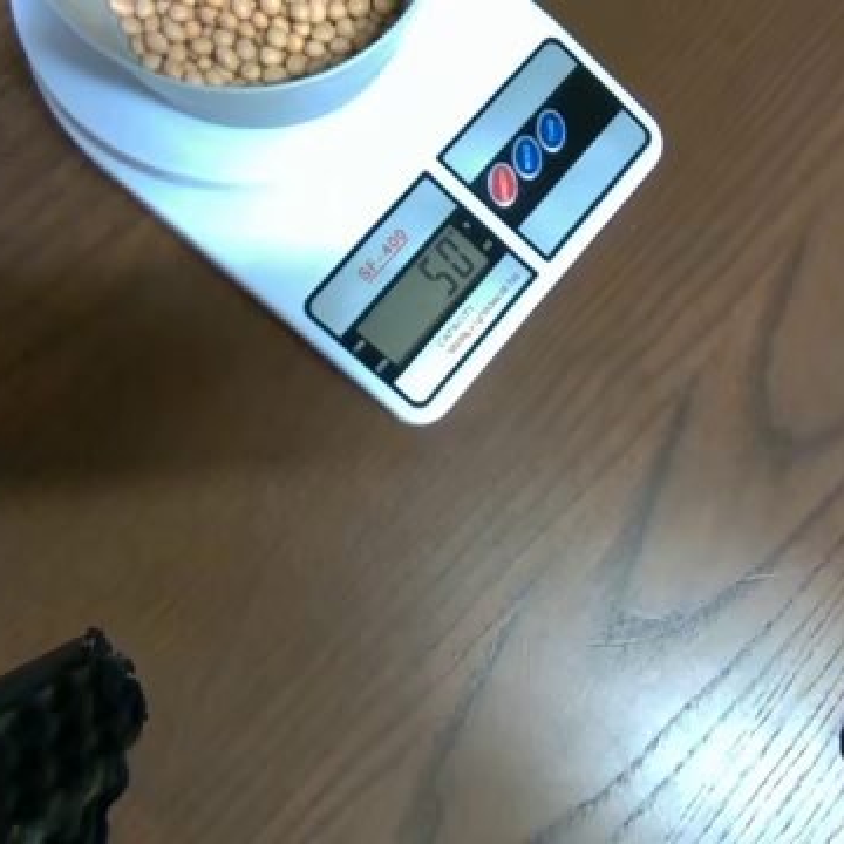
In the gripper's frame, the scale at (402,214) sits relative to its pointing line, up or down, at 1.9 cm up.
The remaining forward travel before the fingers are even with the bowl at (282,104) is 17.2 cm.
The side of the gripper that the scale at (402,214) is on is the left.
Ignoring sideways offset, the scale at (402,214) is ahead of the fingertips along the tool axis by 20.6 cm.
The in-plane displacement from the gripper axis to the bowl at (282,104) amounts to 6.3 cm to the left and 5.8 cm up.
